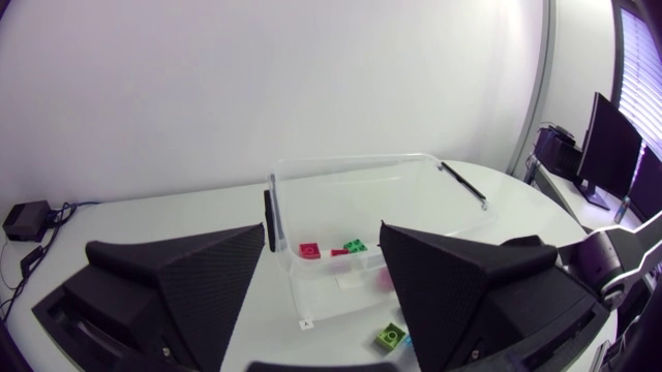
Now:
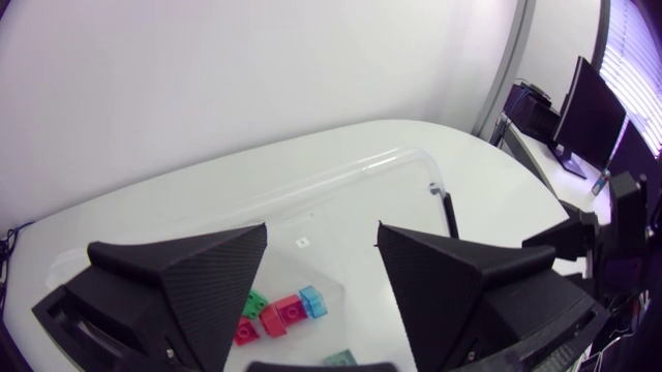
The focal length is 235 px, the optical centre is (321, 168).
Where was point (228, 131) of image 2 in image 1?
[317, 154]
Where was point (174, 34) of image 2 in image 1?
[290, 67]
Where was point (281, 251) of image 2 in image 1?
[369, 242]
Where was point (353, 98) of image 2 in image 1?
[412, 138]
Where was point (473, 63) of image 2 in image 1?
[506, 110]
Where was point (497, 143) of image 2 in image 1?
[529, 182]
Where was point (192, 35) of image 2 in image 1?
[304, 71]
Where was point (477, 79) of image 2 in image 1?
[510, 124]
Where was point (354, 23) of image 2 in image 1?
[417, 76]
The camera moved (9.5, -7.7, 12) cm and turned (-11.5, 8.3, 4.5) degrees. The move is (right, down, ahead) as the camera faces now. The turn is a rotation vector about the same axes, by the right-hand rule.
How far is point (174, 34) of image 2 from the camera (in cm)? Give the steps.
Same point in image 1: (290, 67)
Lens distortion: too large to triangulate
Estimated depth ≈ 29.1 cm
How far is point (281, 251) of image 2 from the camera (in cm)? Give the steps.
Same point in image 1: (369, 242)
Lens distortion: small
Corrected for the turn = (369, 242) rotated by (11.5, -8.3, -4.5) degrees = (337, 189)
Disparity in y = 189 - 251 = -62 px
Pixels from centre = 189 - 168 = 21 px
Depth = (focal length × move down - pixels from centre × move ahead) / disparity = (235 × (-7.7) - 21 × 12) / (-62) = (-1809.5 - 252) / (-62) = -2061.5 / (-62) = 33.2 cm
